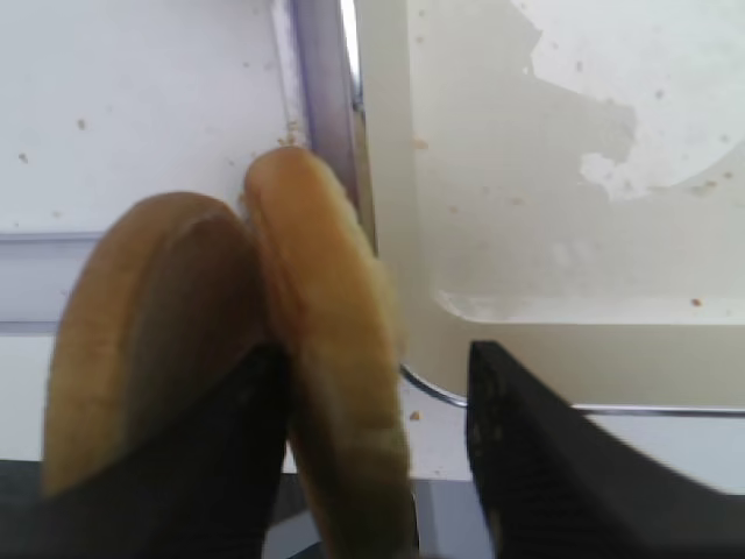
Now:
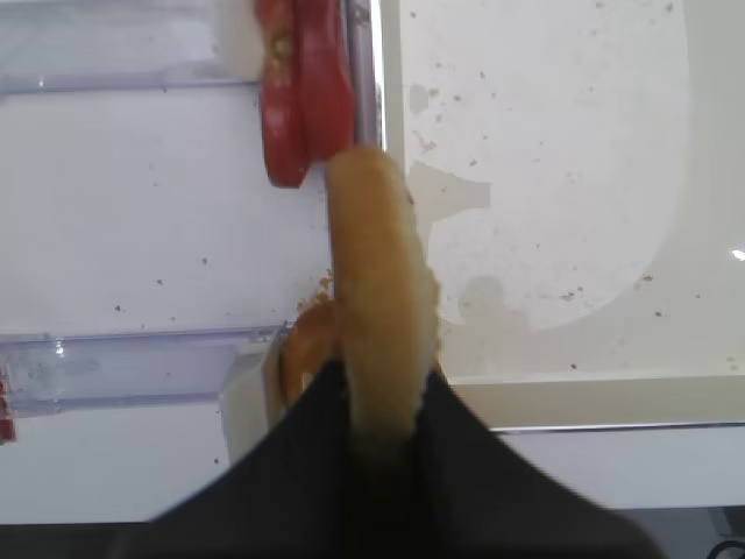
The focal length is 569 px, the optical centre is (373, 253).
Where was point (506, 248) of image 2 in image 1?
[597, 100]
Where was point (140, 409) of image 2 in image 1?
[41, 337]
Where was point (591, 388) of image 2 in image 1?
[721, 340]
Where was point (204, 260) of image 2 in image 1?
[81, 123]
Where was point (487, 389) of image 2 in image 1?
[542, 334]
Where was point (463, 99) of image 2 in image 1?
out of view
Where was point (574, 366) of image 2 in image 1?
[695, 303]
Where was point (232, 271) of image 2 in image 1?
[127, 142]
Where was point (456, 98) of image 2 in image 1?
out of view
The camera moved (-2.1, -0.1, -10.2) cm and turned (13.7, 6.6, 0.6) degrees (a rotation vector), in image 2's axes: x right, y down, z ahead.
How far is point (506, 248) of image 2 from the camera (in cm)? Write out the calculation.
In image 1: (597, 100)
Lens distortion: small
Without the rotation = (597, 100) rotated by (-13.7, -6.6, -0.6) degrees = (517, 241)
Parallax in x = 517 - 506 = 11 px
Pixels from centre = 517 - 373 = 144 px
Depth = (focal length * move right - pixels from centre * move ahead) / parallax = (569 * (-2.1) - 144 * (-10.2)) / 11 = (-1194.9 - (-1468.8)) / 11 = 273.9 / 11 = 24.9 cm
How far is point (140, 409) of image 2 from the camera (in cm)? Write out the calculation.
In image 1: (41, 337)
Lens distortion: small
Without the rotation = (41, 337) rotated by (-13.7, -6.6, -0.6) degrees = (-81, 502)
Parallax in x = -81 - 140 = -221 px
Pixels from centre = -81 - 373 = -454 px
Depth = (focal length * move right - pixels from centre * move ahead) / parallax = (569 * (-2.1) - (-454) * (-10.2)) / (-221) = (-1194.9 - 4630.8) / (-221) = -5825.7 / (-221) = 26.4 cm
